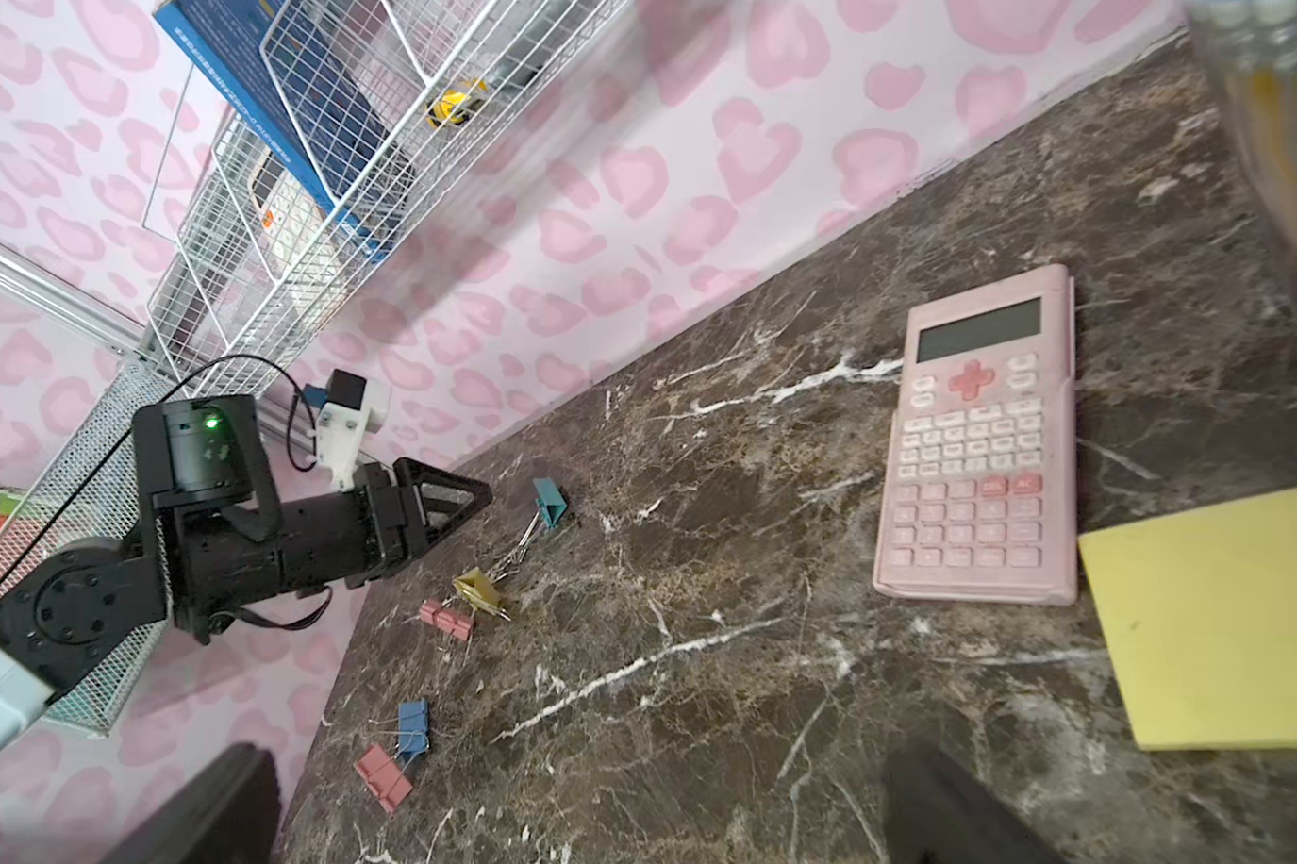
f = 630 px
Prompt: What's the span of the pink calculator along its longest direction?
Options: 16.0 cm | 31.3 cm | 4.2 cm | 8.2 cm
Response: 16.0 cm

